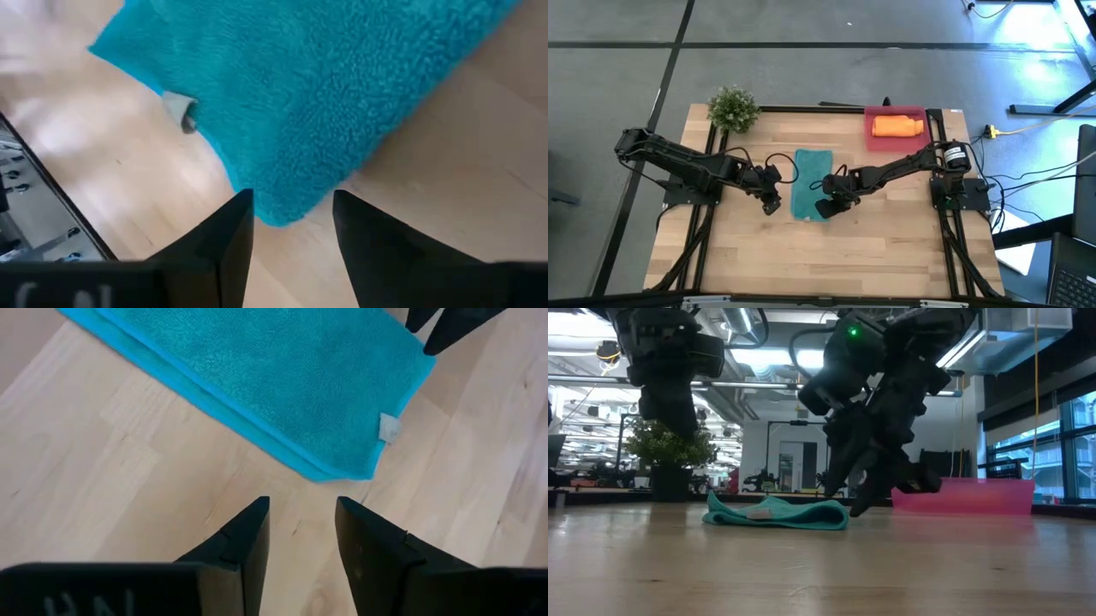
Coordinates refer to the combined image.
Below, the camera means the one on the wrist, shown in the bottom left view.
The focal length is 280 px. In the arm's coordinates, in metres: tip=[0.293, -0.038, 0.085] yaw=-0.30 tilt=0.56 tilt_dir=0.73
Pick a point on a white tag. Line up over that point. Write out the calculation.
White tag: pixel (389, 427)
Spot straight below the gripper: (251, 507)
Error right in the image: about 0.115 m
Error up in the image: about 0.065 m
Image right, in the arm's axes = (cos(yaw), sin(yaw)) = (cos(-0.30), sin(-0.30)) = (0.955, -0.296)
Image up, in the arm's axes = (-sin(yaw), cos(yaw)) = (0.296, 0.955)
Move = error right * image right + error up * image up = 0.115 * (0.955, -0.296) + 0.065 * (0.296, 0.955) = (0.129, 0.028) m
Goal = tip + move = (0.293, -0.038) + (0.129, 0.028) = (0.422, -0.010) m
Distance to move = sqrt(0.129^2 + 0.028^2) = 0.132 m
Lined up before the move (within 0.02 m)? 0.132 >= 0.02, so no
